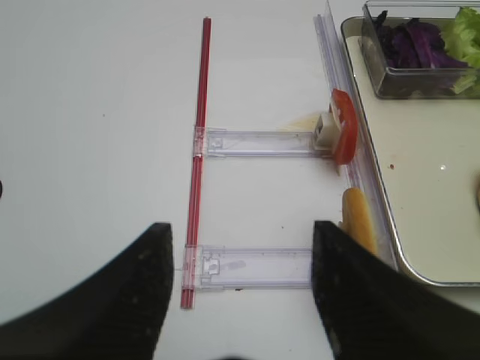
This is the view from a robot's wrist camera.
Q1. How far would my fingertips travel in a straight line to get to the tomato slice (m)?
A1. approx. 0.285 m

